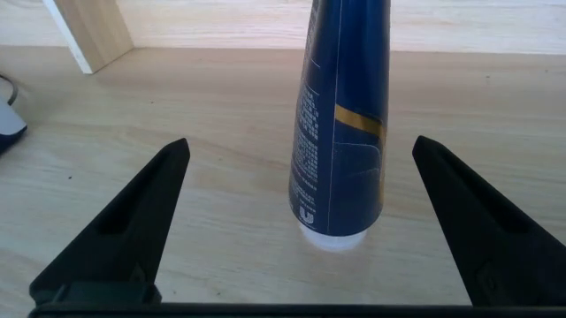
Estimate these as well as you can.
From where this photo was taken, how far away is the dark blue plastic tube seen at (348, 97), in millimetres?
Around 104 millimetres.
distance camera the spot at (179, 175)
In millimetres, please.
Around 108 millimetres.
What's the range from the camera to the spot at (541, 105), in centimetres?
Around 28.6 centimetres.
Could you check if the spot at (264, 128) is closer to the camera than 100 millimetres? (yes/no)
No.
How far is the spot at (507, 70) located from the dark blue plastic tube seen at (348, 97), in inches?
Around 13.6 inches.
